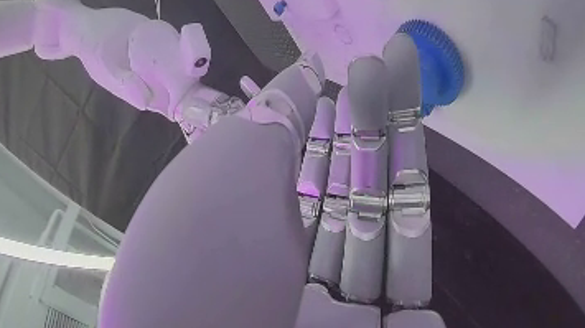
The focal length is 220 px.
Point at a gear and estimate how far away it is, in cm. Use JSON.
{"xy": [437, 61], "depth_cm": 11.9}
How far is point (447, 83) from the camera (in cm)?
12.2
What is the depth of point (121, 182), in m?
1.173
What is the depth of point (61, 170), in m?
1.069
